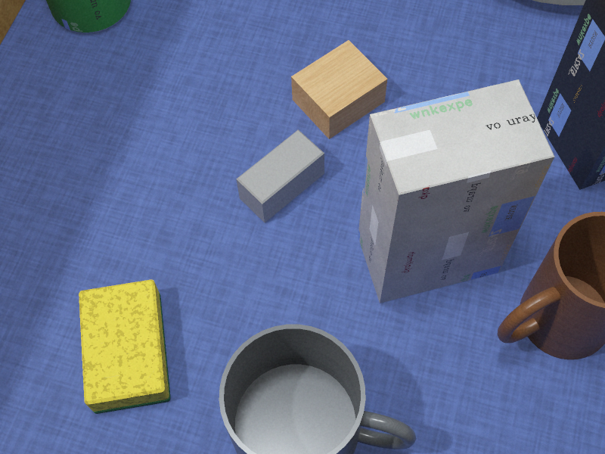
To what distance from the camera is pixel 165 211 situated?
2.233 feet

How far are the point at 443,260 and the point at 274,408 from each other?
160 mm

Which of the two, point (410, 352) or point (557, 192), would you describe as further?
point (557, 192)

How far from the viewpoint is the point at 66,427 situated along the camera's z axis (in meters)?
0.605

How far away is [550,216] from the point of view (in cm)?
67.3

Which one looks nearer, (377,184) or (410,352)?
(377,184)

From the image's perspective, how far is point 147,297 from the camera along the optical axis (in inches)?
24.26

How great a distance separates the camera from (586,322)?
55.3 cm

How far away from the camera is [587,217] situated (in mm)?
555

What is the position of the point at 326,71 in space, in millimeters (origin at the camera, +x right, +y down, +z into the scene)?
(20, -129, 698)

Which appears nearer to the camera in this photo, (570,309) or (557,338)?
(570,309)

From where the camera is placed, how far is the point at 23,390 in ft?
2.026

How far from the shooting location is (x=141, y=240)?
0.669 metres

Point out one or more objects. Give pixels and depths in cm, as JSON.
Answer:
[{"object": "block", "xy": [339, 88], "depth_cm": 69.1}]

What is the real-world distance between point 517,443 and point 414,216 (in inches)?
7.64

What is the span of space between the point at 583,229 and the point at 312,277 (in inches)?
7.99

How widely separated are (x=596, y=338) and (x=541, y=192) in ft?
0.485

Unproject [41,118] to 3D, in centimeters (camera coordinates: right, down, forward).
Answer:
(-22.3, -9.3, 72.3)
